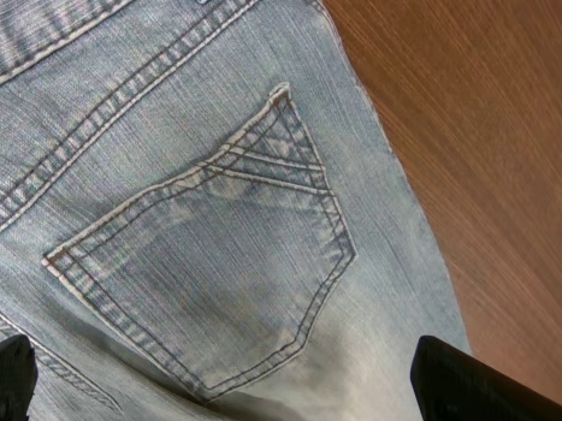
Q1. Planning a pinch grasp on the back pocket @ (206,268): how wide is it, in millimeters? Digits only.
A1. 144

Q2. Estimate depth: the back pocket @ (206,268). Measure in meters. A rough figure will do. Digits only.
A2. 0.22

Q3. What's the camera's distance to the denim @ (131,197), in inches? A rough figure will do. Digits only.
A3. 8

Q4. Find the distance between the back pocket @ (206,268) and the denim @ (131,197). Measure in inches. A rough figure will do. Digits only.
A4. 2

